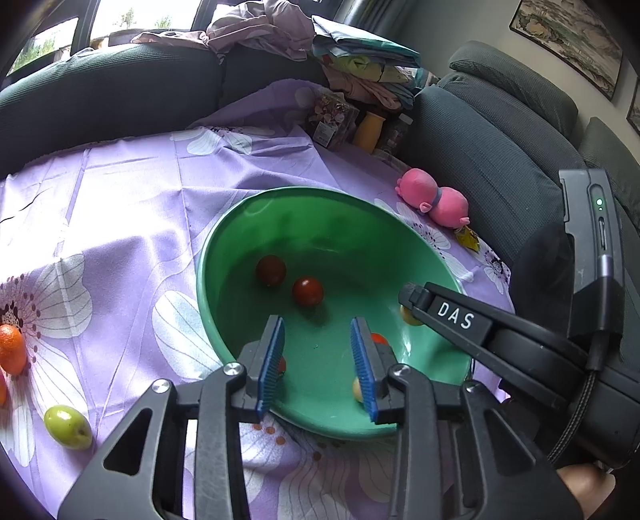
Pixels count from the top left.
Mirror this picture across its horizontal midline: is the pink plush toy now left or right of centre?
Right.
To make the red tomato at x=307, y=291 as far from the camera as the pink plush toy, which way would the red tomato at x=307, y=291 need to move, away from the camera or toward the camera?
Away from the camera.
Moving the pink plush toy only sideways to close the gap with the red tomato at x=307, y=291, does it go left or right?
Left.
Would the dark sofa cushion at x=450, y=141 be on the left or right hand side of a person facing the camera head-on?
Left.
